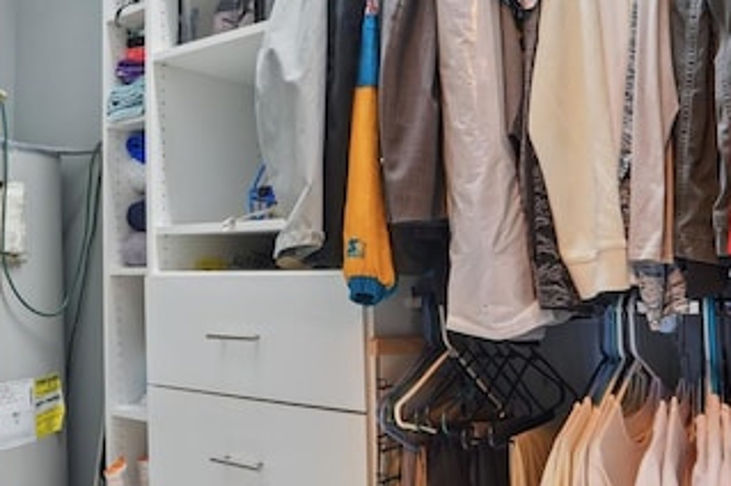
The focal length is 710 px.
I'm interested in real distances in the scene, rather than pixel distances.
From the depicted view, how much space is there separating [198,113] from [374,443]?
90 centimetres

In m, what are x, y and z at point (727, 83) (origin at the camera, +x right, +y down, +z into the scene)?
(0.38, -0.17, 0.73)

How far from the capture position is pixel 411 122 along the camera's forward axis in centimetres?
95

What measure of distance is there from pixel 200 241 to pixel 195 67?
1.33 ft

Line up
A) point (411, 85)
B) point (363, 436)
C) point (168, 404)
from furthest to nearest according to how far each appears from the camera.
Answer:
point (168, 404), point (363, 436), point (411, 85)

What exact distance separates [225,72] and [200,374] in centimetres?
71

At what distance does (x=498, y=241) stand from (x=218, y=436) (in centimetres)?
75

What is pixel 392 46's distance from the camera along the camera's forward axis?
37.6 inches

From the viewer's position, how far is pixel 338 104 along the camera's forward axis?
101cm

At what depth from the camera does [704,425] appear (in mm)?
929

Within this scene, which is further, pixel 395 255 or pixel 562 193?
pixel 395 255

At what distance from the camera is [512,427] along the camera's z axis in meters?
1.12

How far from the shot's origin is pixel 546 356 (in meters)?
1.38

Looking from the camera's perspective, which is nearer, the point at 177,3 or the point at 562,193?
the point at 562,193

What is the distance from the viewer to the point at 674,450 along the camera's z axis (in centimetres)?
93

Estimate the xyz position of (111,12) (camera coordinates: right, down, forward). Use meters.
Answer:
(-0.65, -0.59, 1.78)

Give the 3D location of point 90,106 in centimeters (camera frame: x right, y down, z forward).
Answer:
(-87, -44, 226)

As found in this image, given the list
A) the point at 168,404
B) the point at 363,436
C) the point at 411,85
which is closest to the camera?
the point at 411,85

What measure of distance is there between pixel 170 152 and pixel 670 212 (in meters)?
1.15

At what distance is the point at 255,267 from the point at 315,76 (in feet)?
2.37

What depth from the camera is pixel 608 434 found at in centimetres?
99

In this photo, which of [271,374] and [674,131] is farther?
[271,374]

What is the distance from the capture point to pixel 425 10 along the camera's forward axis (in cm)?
96
